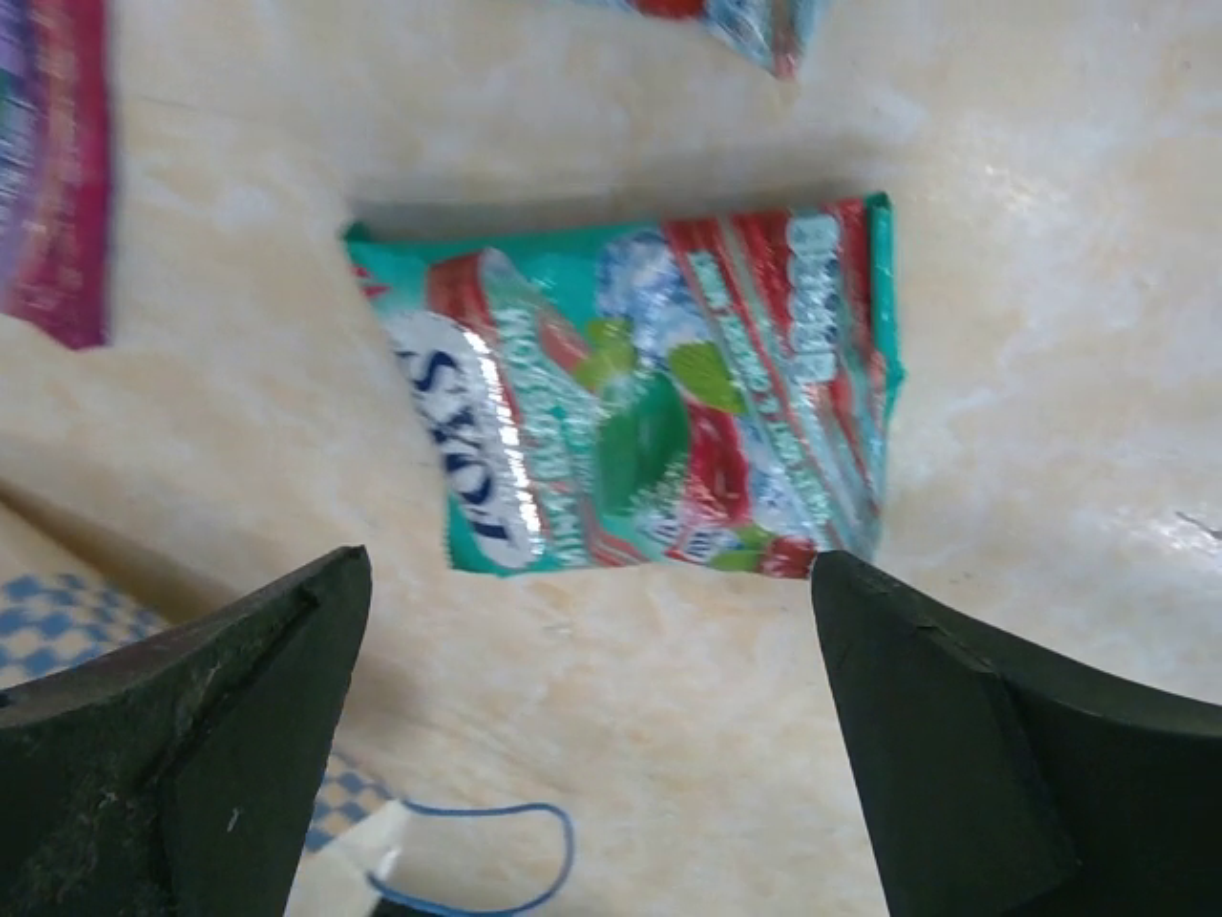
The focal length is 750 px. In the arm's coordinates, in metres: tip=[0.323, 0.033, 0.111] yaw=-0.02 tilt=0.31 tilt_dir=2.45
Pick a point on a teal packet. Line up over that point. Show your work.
Teal packet: pixel (650, 392)
Spot straight below the gripper: (660, 374)
Offset right in the picture ≈ -0.003 m
Offset up in the picture ≈ -0.006 m
Picture right, in the arm's axes = (cos(yaw), sin(yaw)) = (cos(-0.02), sin(-0.02)) = (1.000, -0.020)
Picture up, in the arm's axes = (-sin(yaw), cos(yaw)) = (0.020, 1.000)
Move = offset right · picture right + offset up · picture up = -0.003 · (1.000, -0.020) + (-0.006) · (0.020, 1.000) = (-0.003, -0.006) m
Target = tip + move = (0.323, 0.033) + (-0.003, -0.006) = (0.320, 0.027) m
Distance to move = √((-0.003)² + (-0.006)²) = 0.007 m
Lined up to begin with (within 0.02 m)? 0.007 < 0.02, so yes
